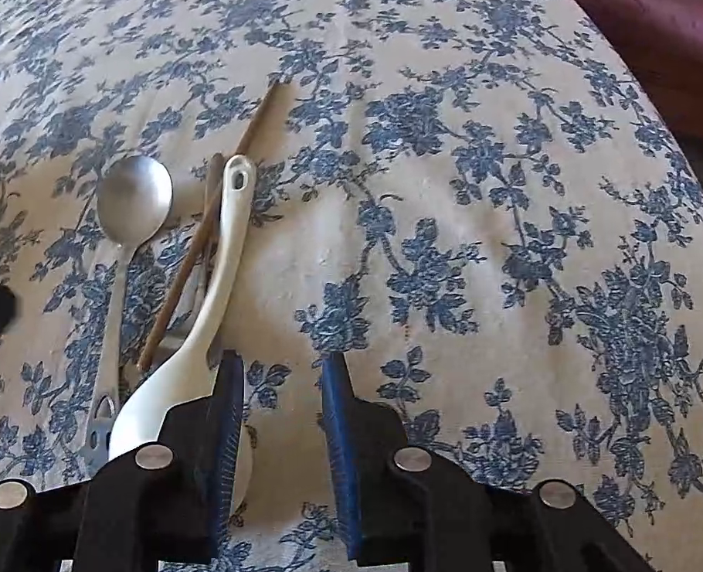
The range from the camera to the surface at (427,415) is 17 centimetres.
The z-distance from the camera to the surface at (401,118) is 27 centimetres.
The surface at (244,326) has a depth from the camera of 19 centimetres.
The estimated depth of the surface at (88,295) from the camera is 20 centimetres.
